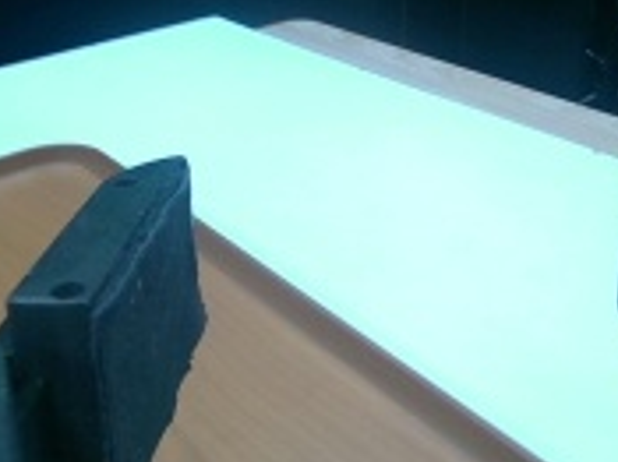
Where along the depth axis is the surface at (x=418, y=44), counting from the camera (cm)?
162 centimetres
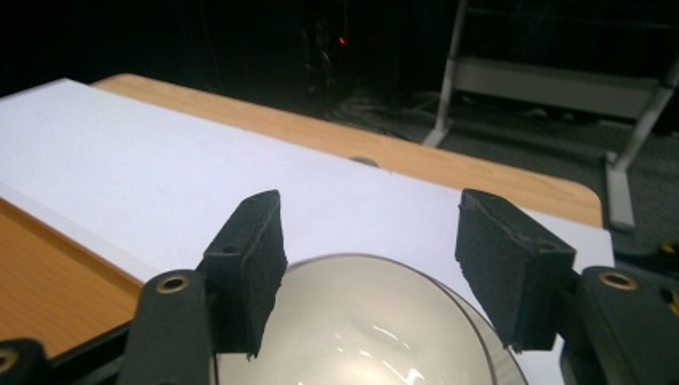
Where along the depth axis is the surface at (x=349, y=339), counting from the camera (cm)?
20 centimetres
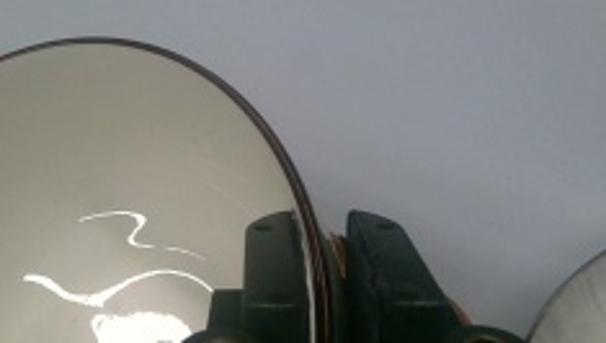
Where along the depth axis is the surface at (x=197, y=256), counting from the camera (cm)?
13 centimetres
